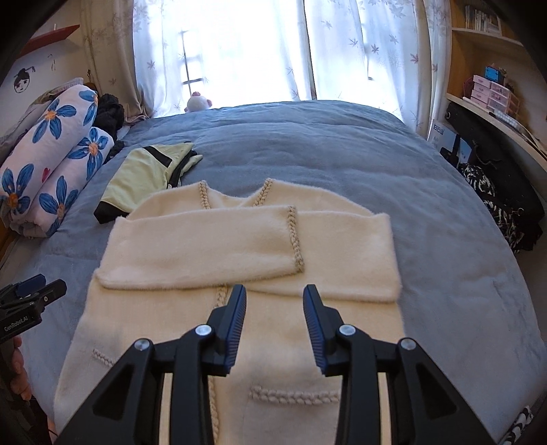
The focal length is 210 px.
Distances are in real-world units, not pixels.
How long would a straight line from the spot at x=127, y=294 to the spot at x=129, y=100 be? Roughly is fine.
Approximately 1339 millimeters.
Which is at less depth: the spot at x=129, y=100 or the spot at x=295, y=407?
That would be the spot at x=295, y=407.
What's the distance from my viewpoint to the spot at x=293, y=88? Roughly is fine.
The camera is 979 millimeters from the spot at x=293, y=88.
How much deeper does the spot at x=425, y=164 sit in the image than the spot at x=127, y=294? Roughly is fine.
246 millimeters farther.
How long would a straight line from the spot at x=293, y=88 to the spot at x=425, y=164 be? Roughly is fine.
They're about 849 millimeters apart.
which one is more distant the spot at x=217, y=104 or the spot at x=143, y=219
Looks like the spot at x=217, y=104.
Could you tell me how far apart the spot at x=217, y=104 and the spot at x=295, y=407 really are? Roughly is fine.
About 1427 millimeters, straight-line.
